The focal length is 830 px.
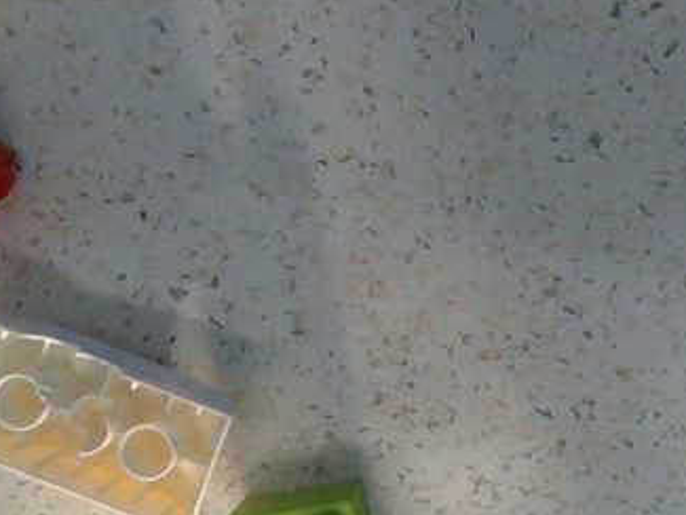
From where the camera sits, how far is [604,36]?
0.20 m

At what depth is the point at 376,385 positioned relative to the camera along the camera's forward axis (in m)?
0.21

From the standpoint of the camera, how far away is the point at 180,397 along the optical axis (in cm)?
19.2

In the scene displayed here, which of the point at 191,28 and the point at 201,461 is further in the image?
the point at 191,28

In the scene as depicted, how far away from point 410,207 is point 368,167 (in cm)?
1.4

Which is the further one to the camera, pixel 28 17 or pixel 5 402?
pixel 28 17

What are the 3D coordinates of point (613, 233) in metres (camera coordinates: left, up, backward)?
(-0.066, 0.006, -0.199)

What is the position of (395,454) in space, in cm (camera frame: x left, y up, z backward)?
(-1.3, -5.0, -20.7)

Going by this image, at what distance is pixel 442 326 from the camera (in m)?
0.21

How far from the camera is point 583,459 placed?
7.88 inches

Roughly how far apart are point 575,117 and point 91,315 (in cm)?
13.1

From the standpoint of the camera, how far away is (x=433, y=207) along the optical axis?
0.676ft

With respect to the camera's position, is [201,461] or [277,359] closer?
[201,461]

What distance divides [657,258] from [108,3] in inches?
5.83

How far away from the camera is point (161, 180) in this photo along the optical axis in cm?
21.6

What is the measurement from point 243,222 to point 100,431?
0.199 ft

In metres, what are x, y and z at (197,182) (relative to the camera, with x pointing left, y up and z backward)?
(0.035, 0.018, -0.215)

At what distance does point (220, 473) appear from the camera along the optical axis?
214 mm

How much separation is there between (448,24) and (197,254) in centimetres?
8.4

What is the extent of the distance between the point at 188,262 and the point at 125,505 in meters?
0.06

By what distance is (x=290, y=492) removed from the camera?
208mm
